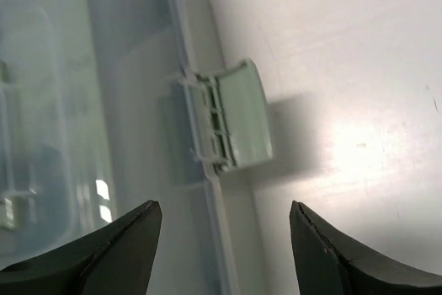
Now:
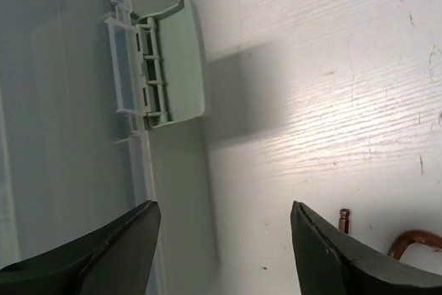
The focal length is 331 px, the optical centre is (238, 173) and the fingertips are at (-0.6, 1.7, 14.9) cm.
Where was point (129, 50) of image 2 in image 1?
[197, 105]
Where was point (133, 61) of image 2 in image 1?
[201, 115]
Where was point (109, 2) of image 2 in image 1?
[180, 66]
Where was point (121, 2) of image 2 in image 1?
[189, 66]
